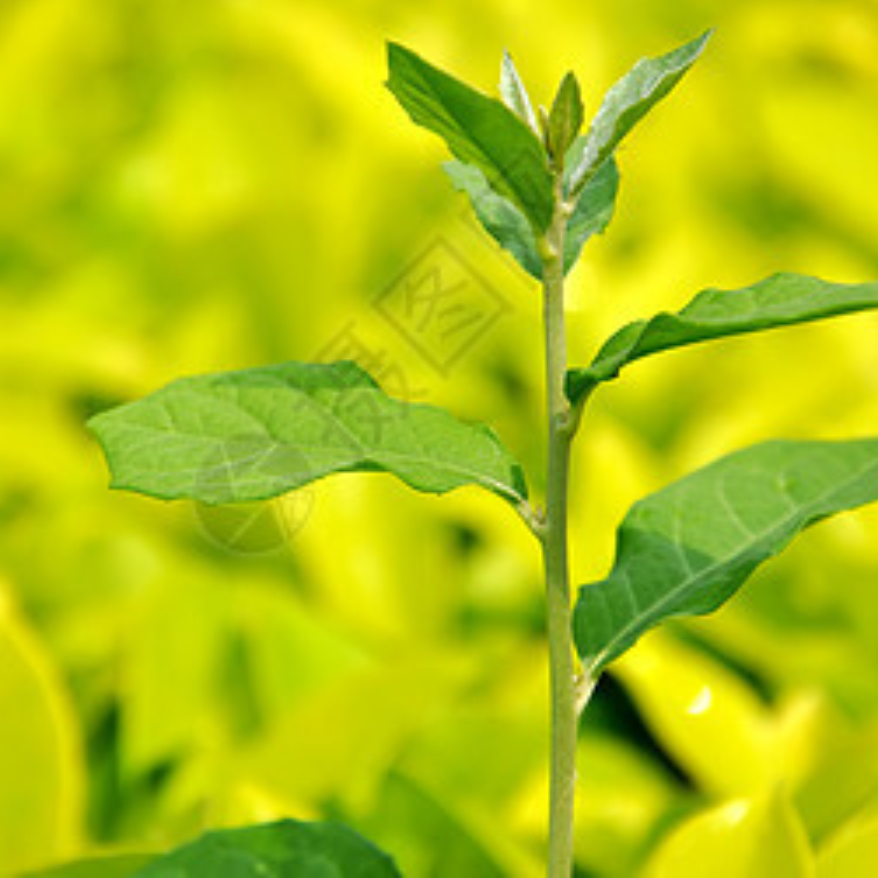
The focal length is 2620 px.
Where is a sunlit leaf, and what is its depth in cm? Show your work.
Pixel: (292, 439)
Endpoints: (89, 425), (508, 452)
Size in pixels = sqrt((508 - 89)**2 + (452 - 425)**2) = 420 px
True size ~ 4.9 cm
Depth = focal length * true size / size in pixels = 2620 * 4.9 / 420 = 30.6 cm
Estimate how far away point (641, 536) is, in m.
0.326
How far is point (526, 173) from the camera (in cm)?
30.9
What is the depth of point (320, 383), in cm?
31.2
